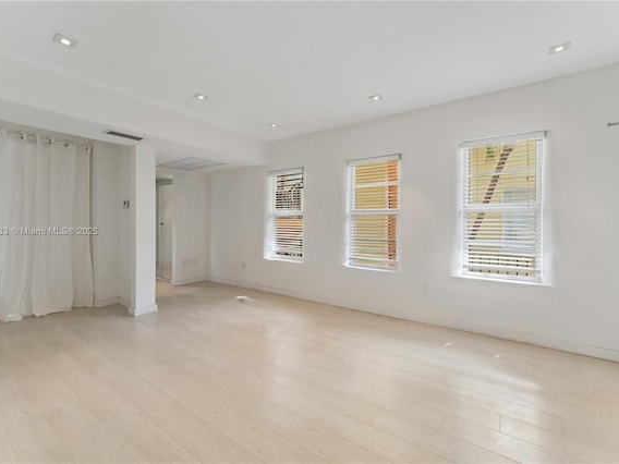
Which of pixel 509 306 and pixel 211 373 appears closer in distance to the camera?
pixel 211 373

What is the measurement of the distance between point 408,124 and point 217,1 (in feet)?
9.16

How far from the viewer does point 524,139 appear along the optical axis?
331cm

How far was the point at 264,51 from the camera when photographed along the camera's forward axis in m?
2.61

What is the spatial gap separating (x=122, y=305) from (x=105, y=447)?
3.48m

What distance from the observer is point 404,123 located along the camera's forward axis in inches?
161

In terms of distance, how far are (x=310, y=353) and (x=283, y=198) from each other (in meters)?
3.16

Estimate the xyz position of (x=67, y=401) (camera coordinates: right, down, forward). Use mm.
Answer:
(-1713, 1197, 2147)

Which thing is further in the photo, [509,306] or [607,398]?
[509,306]

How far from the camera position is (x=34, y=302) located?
4.07 m

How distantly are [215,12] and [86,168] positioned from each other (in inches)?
146

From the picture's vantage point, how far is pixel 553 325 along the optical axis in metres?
3.13

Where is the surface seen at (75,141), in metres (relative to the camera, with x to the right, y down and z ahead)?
(-3.47, -1.35, 4.52)

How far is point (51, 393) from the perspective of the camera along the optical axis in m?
2.25

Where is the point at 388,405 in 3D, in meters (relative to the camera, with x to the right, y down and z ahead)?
(0.55, 1.21, 2.13)

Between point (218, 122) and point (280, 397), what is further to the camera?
point (218, 122)

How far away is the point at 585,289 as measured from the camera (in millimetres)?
2981

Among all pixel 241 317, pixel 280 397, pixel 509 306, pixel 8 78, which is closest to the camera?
pixel 280 397

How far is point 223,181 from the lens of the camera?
253 inches

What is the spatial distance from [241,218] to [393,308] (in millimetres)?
3443

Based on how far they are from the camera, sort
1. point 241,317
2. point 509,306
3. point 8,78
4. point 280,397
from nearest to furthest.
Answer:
point 280,397 → point 8,78 → point 509,306 → point 241,317

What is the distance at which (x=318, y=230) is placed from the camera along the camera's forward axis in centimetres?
496

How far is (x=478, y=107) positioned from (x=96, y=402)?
180 inches
